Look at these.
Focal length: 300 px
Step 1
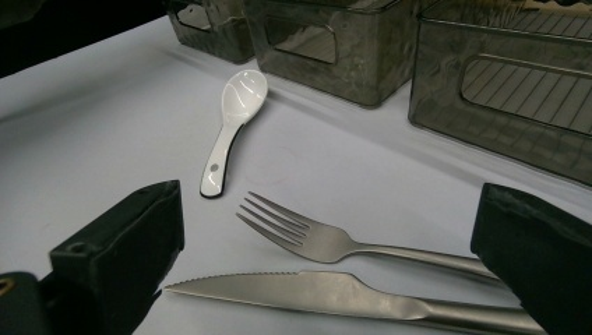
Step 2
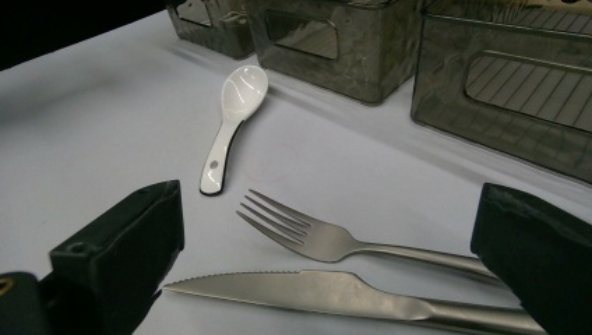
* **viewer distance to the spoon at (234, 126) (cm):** 23
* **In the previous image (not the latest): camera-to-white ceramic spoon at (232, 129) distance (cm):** 24
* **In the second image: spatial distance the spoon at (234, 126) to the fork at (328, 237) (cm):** 12
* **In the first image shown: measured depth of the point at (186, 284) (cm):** 16
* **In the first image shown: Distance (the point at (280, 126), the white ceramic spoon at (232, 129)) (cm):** 4
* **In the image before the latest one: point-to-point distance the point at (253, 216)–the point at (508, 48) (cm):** 17
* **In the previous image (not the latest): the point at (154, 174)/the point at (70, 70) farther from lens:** point at (70, 70)
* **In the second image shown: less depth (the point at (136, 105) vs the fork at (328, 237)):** fork at (328, 237)
